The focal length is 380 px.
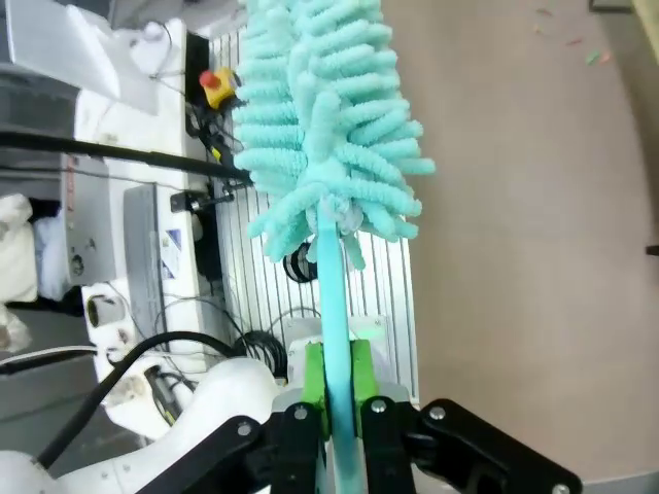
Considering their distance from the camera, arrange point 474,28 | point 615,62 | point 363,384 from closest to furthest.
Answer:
point 363,384 < point 615,62 < point 474,28

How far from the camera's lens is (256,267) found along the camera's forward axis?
783 mm

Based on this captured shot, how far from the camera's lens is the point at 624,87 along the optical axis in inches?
14.79

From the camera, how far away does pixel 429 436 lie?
0.311 ft

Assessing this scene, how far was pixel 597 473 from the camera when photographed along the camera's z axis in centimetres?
40.8

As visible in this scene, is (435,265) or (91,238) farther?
(91,238)

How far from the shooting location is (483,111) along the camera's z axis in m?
0.514

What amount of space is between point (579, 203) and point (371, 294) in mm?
386

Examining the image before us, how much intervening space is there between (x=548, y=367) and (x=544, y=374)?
1.2 centimetres

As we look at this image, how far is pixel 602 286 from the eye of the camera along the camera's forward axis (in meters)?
0.426

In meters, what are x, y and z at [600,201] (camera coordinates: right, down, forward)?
(0.390, -0.081, 0.422)

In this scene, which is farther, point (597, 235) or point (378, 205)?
point (597, 235)

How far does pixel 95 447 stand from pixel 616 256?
2427mm

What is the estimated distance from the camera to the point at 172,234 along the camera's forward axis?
2.687 feet

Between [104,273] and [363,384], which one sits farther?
[104,273]

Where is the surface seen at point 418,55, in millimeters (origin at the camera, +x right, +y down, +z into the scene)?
(162, -344, 558)

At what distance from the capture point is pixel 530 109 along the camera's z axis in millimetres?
471

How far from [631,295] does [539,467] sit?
0.501 meters

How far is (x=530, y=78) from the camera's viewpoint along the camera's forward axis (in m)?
0.463

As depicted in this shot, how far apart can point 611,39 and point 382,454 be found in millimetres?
638

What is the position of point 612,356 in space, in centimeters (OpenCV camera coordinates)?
(41.7, 14.1, 41.4)

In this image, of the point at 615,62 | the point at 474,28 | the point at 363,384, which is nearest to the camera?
the point at 363,384

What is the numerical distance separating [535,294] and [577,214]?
13.2 centimetres
